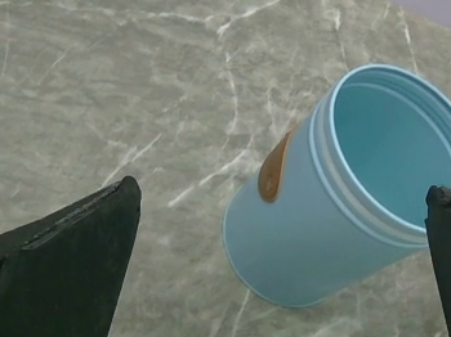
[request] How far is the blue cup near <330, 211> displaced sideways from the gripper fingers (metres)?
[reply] right 0.020 metres
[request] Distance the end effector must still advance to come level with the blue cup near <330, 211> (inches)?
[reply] roughly 2.0 inches
